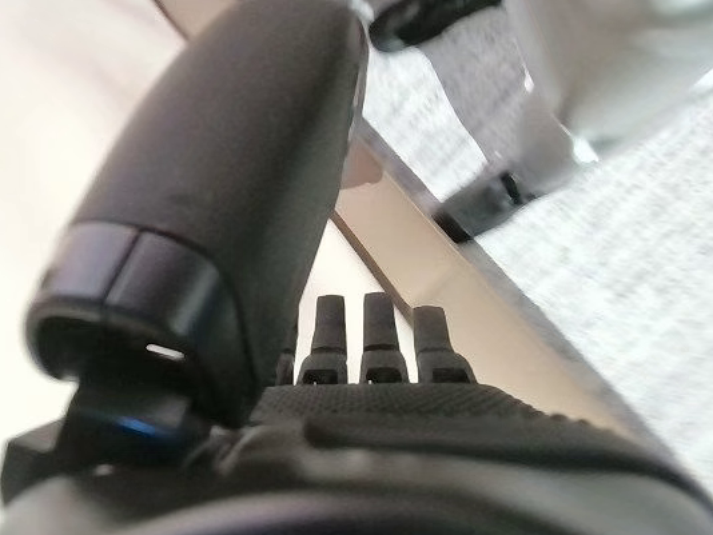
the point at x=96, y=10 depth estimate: 28.2 centimeters
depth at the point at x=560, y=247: 60.6 centimeters
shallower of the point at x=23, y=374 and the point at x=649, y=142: The point at x=23, y=374
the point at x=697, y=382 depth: 57.9 centimeters
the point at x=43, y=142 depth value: 22.0 centimeters
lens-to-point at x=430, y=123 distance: 67.9 centimeters
